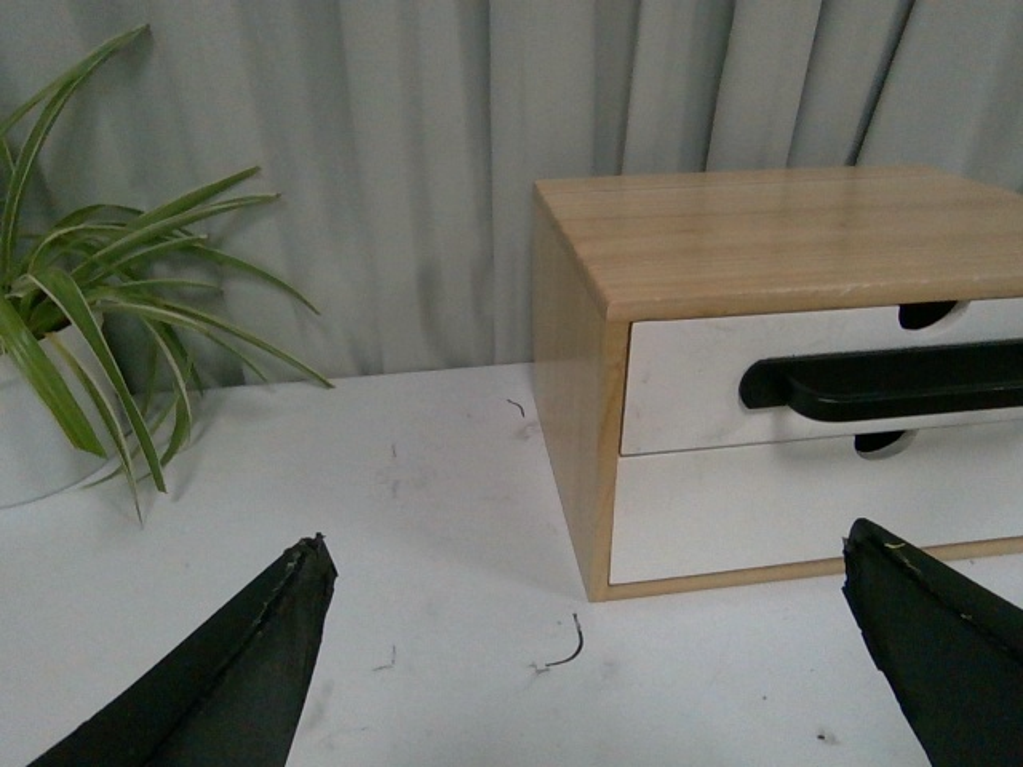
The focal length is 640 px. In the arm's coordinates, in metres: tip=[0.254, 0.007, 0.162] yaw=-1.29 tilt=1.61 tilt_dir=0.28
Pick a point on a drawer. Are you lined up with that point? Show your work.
Drawer: pixel (688, 376)
Where the gripper would land, going straight down: below the image
Offset right in the image ≈ 0.084 m
Offset up in the image ≈ 0.209 m
Image right, in the arm's axes = (cos(yaw), sin(yaw)) = (cos(-1.29), sin(-1.29)) = (0.277, -0.961)
Image up, in the arm's axes = (-sin(yaw), cos(yaw)) = (0.961, 0.277)
Move = offset right × image right + offset up × image up = 0.084 × (0.277, -0.961) + 0.209 × (0.961, 0.277) = (0.224, -0.023) m
New position = tip + move = (0.254, 0.007) + (0.224, -0.023) = (0.478, -0.016) m
Distance to move = √(0.224² + (-0.023)²) = 0.225 m
Lined up (within 0.02 m)? 0.225 ≥ 0.02, so no
